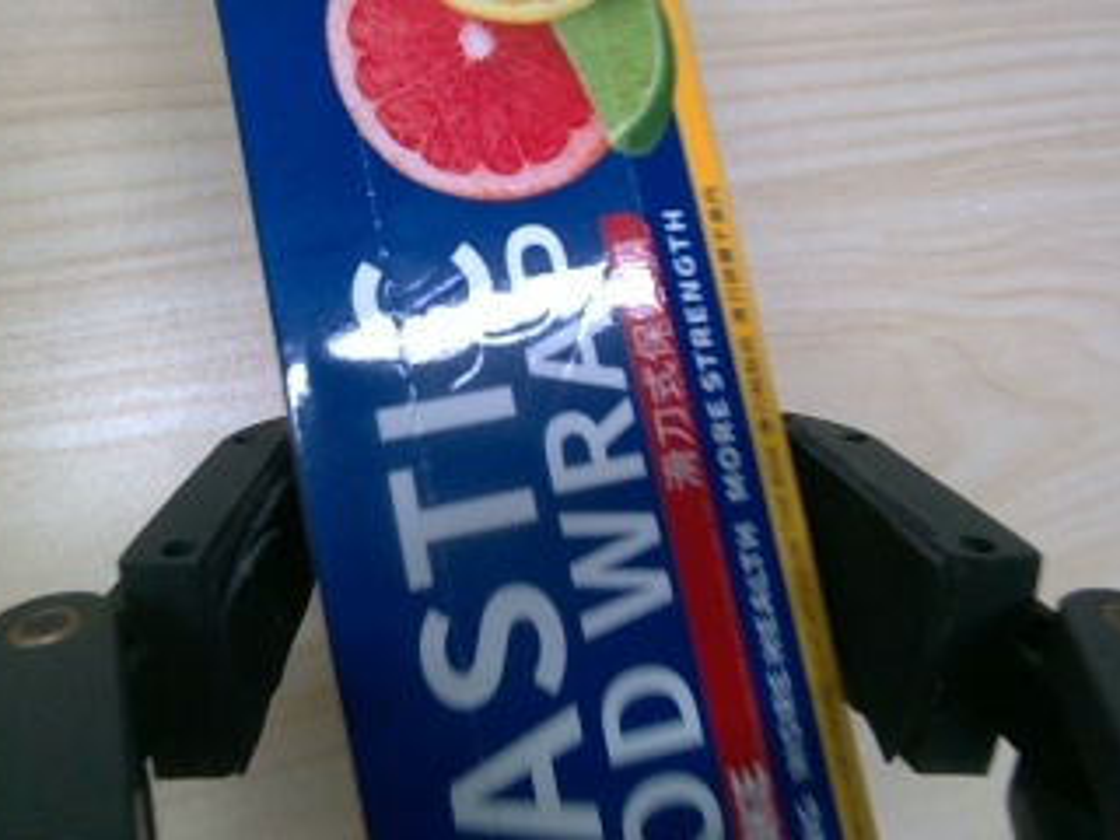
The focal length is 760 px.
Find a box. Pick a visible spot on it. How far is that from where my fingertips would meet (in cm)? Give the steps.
Where the fingertips would meet: pixel (534, 470), depth ≈ 11.4 cm
Box: pixel (568, 589), depth ≈ 7.3 cm
Forward = object depth − fingertip depth = 7.3 − 11.4 = -4.1 cm
Right of the fingertips ≈ 0.0 cm
Down from the fingertips ≈ 0.9 cm
Total distance = √(forward² + right² + down²) = √((-4.1)² + 0.0² + 0.9²) = 4.2 cm
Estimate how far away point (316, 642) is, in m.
0.115
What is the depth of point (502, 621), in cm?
7.2
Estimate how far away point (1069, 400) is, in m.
0.148
